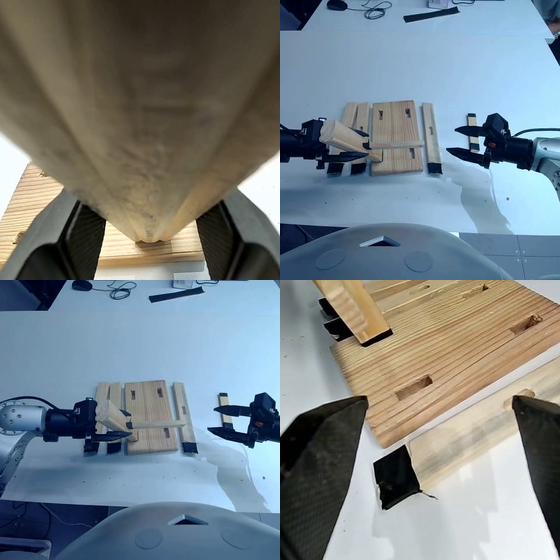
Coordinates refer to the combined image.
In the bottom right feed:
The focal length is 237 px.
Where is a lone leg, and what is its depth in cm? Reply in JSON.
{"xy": [479, 434], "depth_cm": 17.3}
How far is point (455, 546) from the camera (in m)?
0.151
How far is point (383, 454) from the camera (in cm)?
19.2
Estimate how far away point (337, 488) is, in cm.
7.5
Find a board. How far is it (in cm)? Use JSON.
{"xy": [462, 339], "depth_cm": 22.8}
